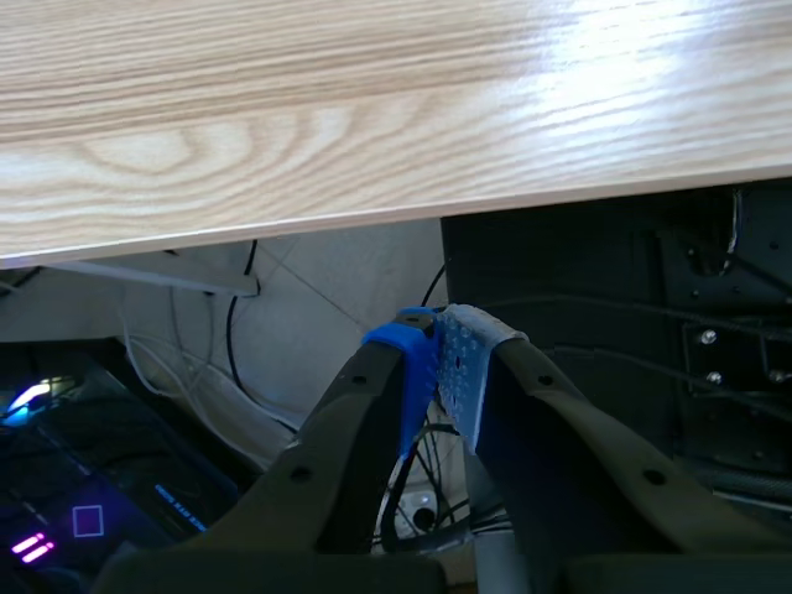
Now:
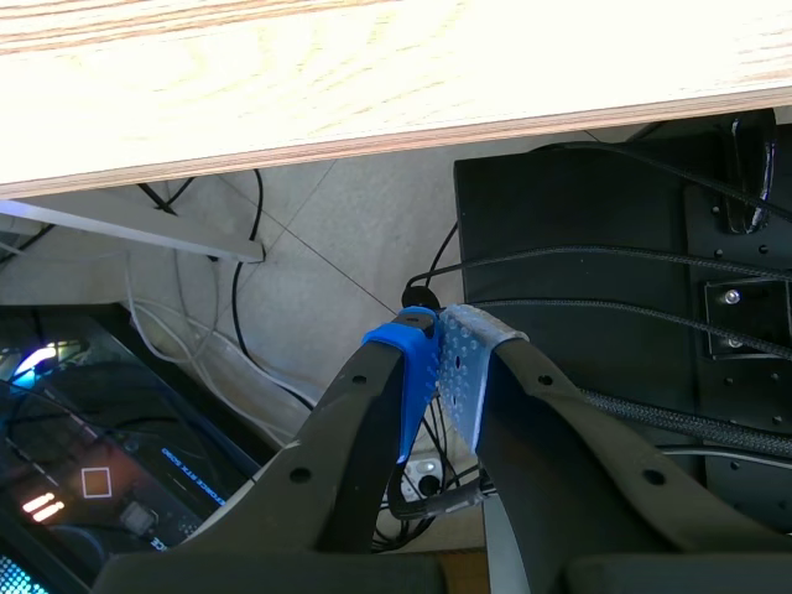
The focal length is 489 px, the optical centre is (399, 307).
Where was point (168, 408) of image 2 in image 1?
[162, 444]
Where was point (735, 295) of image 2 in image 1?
[712, 334]
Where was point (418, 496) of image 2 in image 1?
[413, 530]
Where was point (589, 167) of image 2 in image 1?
[569, 212]
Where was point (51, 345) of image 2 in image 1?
[45, 381]
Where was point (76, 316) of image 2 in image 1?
[70, 351]
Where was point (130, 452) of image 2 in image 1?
[123, 489]
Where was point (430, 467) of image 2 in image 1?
[424, 499]
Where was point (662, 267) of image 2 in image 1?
[642, 308]
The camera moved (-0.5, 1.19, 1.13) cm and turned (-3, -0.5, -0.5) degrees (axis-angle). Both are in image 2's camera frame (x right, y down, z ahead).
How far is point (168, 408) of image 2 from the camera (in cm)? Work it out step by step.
In image 1: (162, 444)
Lens distortion: small
Without the rotation = (162, 444) rotated by (3, 0.5, 0.5) degrees = (169, 414)
Disparity in y = 414 − 408 = 6 px, too small to triangulate
Estimated depth ≈ 80.1 cm
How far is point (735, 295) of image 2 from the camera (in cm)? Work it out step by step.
In image 1: (712, 334)
Lens distortion: small
Without the rotation = (712, 334) rotated by (3, 0.5, 0.5) degrees = (717, 311)
Disparity in x = 717 − 735 = -18 px
Pixels from centre = 717 − 399 = 318 px
Depth = (focal length × move right − pixels from centre × move ahead) ÷ disparity = (489 × (-0.5) − 318 × 1.13) ÷ (-18) = (-244.5 − 359.34) ÷ (-18) = -603.84 ÷ (-18) = 33.5 cm
